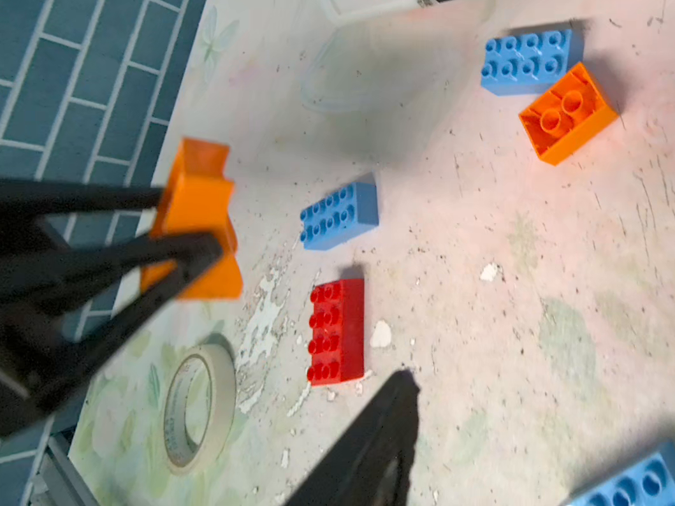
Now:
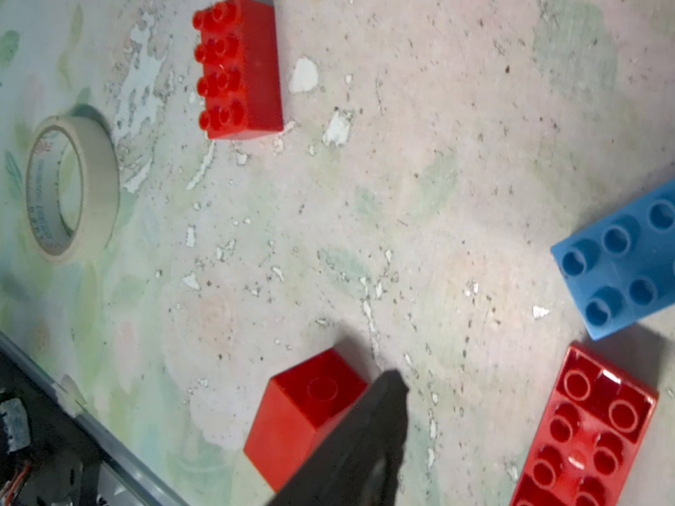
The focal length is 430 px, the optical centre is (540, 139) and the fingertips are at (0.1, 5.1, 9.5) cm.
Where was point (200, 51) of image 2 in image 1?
[313, 319]
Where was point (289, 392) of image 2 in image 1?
out of view
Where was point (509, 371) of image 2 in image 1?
out of view
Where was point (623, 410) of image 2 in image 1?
out of view
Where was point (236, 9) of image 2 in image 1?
[340, 288]
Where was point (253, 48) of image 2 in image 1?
[348, 315]
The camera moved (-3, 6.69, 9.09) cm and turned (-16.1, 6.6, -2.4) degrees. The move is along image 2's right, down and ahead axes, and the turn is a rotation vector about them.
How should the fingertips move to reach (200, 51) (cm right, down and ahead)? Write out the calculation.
In image 1: (313, 319)
Lens distortion: small, but non-square pixels can throw off triangulation
Estimated depth: about 21.9 cm
Right of the camera: about -17.4 cm
Down from the camera: about -4.2 cm
From the fingertips = (right, down, depth) - fingertips = (-17.4, -4.2, 21.9) - (0.1, 5.1, 9.5) = (-17.5, -9.3, 12.4) cm
Would the fingertips close on that exact spot? no
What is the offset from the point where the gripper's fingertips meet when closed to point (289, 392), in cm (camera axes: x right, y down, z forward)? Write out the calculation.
In image 1: out of view, so can't triangulate
Estimated depth: about 18.1 cm
Right of the camera: about -10.6 cm
Down from the camera: about 9.9 cm
From the fingertips = (right, down, depth) - fingertips = (-10.6, 9.9, 18.1) - (0.1, 5.1, 9.5) = (-10.7, 4.8, 8.6) cm
Would the fingertips close on that exact spot? no
